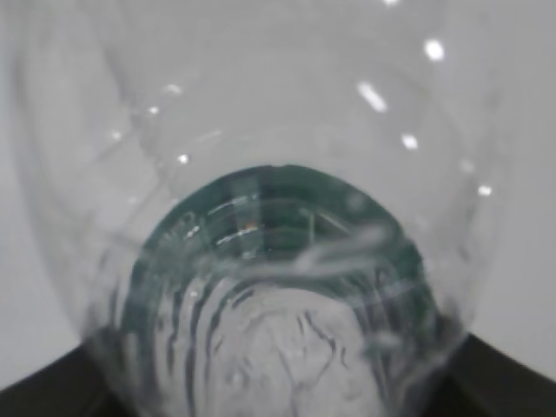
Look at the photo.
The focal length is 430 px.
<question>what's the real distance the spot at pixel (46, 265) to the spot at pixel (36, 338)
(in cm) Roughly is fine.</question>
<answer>Close to 6 cm.</answer>
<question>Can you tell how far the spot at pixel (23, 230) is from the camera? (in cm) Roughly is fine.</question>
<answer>I'd say 33 cm.</answer>
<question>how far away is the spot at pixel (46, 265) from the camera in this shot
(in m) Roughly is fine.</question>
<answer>Its depth is about 0.33 m.</answer>
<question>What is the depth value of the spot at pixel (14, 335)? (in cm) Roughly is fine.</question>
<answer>28 cm from the camera.</answer>
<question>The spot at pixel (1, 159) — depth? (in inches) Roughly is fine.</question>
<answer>That's 14 in.</answer>
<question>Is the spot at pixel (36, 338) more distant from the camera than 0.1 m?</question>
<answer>Yep</answer>
